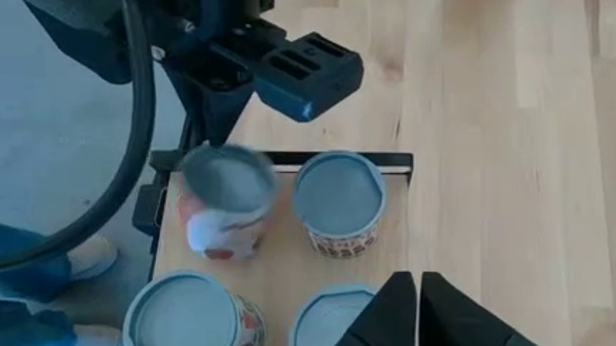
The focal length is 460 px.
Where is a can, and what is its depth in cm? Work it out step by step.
Position in the image: (339, 189)
Edge pixels: (293, 205), (385, 205)
Size in the image = 385 - 293 = 92 px
True size: about 6.3 cm
Depth = focal length * true size / size in the image = 460 * 6.3 / 92 = 31.5 cm
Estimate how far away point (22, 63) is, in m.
1.547
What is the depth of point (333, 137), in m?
0.560
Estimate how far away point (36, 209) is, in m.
1.375
